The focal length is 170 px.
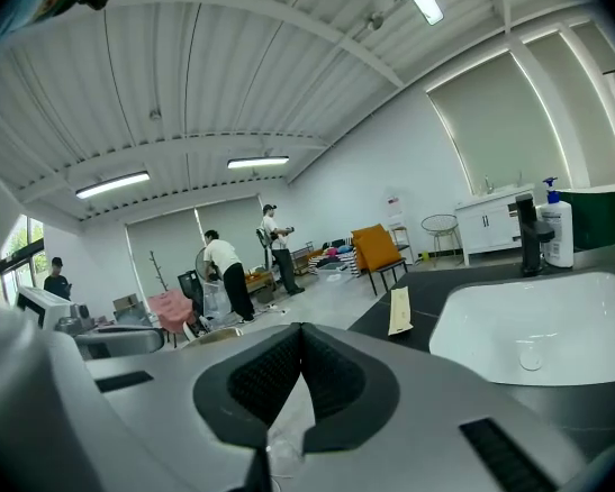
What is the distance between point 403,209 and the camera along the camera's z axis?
2.679 m

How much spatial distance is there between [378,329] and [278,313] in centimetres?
241.5

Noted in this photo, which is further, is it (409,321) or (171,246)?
(171,246)

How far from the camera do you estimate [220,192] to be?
3963 millimetres

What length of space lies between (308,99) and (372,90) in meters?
1.147

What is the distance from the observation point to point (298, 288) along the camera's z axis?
10.676 feet

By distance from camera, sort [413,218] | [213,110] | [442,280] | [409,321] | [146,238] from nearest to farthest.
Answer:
[409,321]
[442,280]
[213,110]
[413,218]
[146,238]

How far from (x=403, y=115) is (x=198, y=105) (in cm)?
299.4

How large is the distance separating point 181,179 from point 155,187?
1.940ft

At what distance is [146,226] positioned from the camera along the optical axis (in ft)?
9.851

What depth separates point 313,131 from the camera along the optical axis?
2998 millimetres

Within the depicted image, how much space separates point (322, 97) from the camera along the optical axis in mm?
2059

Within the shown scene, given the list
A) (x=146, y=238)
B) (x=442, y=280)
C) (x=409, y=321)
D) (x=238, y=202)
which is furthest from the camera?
(x=238, y=202)

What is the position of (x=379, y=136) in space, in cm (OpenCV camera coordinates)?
(130.3, -195.5, 259.4)

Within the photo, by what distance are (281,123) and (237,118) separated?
0.768 meters

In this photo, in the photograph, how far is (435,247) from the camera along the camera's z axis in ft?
7.728

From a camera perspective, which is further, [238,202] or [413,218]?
[238,202]

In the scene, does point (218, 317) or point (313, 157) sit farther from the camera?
point (313, 157)

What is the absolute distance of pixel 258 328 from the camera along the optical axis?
2191 millimetres

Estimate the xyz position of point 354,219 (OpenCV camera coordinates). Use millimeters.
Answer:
(1020, -566, 3561)

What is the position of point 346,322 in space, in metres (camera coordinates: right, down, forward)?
(0.431, 0.840, 1.743)

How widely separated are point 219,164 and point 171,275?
8.970 feet

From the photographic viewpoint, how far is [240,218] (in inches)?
169.08
